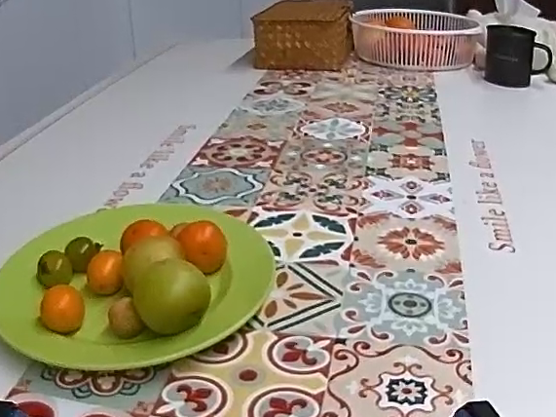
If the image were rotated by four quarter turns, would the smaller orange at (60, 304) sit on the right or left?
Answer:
left
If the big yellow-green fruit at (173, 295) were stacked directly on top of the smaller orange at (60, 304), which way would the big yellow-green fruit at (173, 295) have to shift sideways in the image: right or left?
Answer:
left
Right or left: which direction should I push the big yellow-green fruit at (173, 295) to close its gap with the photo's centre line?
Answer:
right
